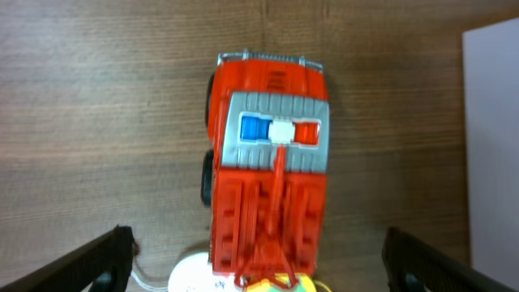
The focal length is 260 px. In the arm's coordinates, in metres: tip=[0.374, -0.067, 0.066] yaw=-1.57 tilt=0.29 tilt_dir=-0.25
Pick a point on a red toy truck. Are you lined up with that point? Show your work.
Red toy truck: at (268, 109)
Spot straight below the gripper: (255, 225)
Offset right in the picture ~ 0.004 m
Offset up in the picture ~ 0.046 m
Picture right, in the arm's axes = (cos(yaw), sin(yaw)) = (cos(-1.57), sin(-1.57)) = (0.001, -1.000)
Picture up, in the arm's axes = (-sin(yaw), cos(yaw)) = (1.000, 0.001)
Move = offset right * picture right + offset up * picture up = 0.004 * (0.001, -1.000) + 0.046 * (1.000, 0.001) = (0.046, -0.004) m
Goal = tip + move = (0.374, -0.067) + (0.046, -0.004) = (0.420, -0.071) m
Distance to move = sqrt(0.046**2 + (-0.004)**2) = 0.046 m
Lined up (within 0.02 m)? 0.046 >= 0.02, so no
